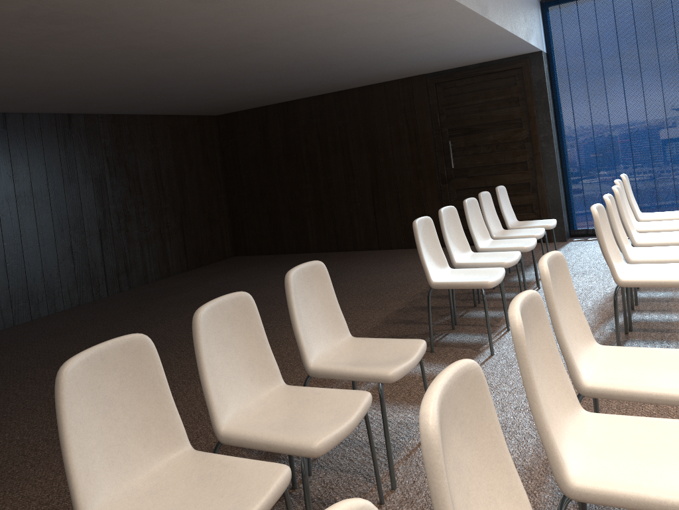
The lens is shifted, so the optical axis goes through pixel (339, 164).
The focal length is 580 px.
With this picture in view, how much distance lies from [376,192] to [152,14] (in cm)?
542

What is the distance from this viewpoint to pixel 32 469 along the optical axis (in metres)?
3.01

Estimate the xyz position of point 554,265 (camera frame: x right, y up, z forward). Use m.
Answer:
(0.87, -0.41, 2.36)

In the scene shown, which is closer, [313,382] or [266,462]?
[266,462]

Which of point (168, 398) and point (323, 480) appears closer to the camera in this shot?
point (168, 398)

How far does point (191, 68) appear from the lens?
565 centimetres

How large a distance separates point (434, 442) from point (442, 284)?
298 centimetres

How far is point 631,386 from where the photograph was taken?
6.57 feet

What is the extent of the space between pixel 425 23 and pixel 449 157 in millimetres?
3411

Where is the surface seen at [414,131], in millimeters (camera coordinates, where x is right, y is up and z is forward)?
(1076, 475, 8308)

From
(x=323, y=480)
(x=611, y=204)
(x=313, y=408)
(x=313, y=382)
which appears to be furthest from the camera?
(x=611, y=204)

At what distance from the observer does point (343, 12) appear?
4286mm

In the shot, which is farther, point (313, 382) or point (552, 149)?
point (552, 149)

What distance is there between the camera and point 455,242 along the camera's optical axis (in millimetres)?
4813

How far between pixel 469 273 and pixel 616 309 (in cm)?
104

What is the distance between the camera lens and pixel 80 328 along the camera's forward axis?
609cm

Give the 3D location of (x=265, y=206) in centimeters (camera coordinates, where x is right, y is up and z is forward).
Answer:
(-123, -69, 969)

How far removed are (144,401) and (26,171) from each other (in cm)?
600

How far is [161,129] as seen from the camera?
351 inches

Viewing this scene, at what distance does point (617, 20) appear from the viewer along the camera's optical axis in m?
7.16

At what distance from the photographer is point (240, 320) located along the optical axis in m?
2.39

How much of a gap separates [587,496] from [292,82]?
6.34 meters

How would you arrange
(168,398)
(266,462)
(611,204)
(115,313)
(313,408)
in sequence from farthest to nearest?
(115,313), (611,204), (313,408), (168,398), (266,462)
